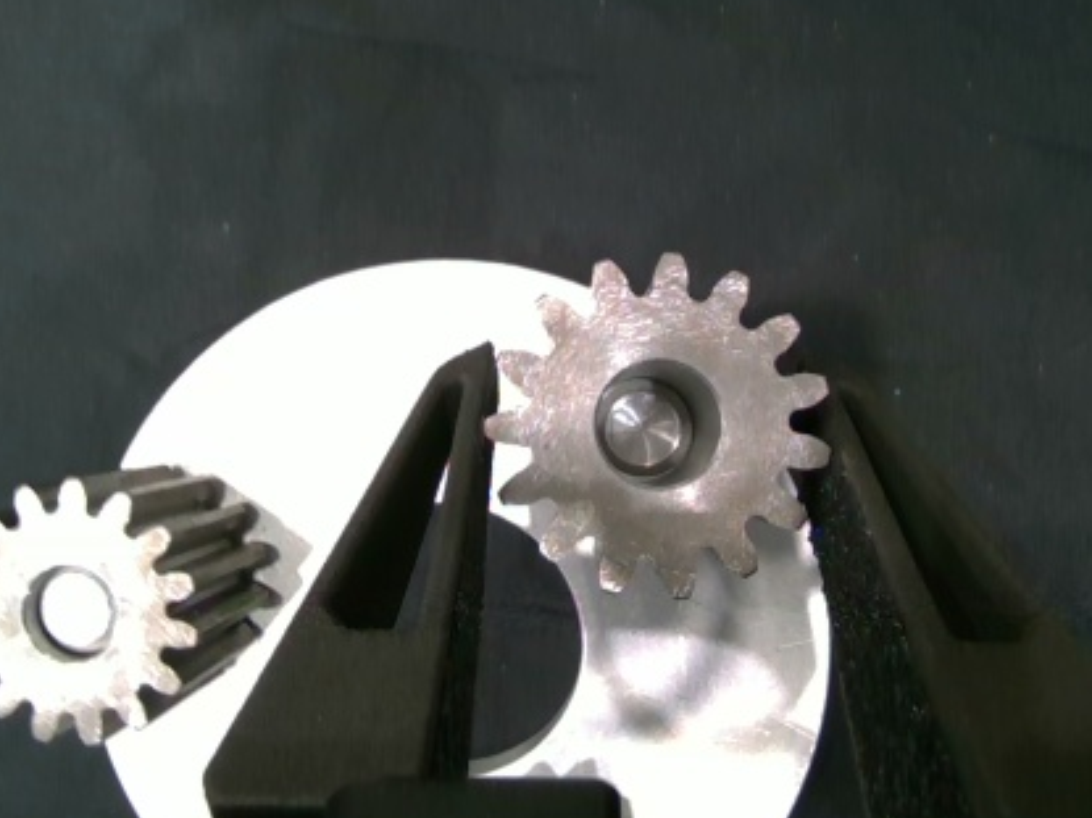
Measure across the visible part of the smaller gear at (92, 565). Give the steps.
Actual size ≈ 3.8 cm
Edge pixels: (42, 493), (182, 696)
Size in pixels = √((182 - 42)² + (696 - 493)²) = 247 px
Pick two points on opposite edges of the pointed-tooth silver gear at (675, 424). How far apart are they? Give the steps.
Actual size ≈ 3.6 cm
Edge pixels: (488, 424), (788, 424)
Size in pixels = 788 - 488 = 300 px
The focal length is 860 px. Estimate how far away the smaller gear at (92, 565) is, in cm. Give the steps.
Depth = focal length × actual size / size in pixels = 860 × 3.8 / 247 = 13.2 cm
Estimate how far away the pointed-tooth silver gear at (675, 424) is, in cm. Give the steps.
Depth = focal length × actual size / size in pixels = 860 × 3.6 / 300 = 10.3 cm
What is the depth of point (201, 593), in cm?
13.6
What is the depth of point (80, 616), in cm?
13.2
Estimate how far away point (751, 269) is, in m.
0.16
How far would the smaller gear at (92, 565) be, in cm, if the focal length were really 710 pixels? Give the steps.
Depth = focal length × actual size / size in pixels = 710 × 3.8 / 247 = 10.9 cm
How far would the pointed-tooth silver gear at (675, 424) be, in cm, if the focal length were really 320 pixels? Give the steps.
Depth = focal length × actual size / size in pixels = 320 × 3.6 / 300 = 3.8 cm
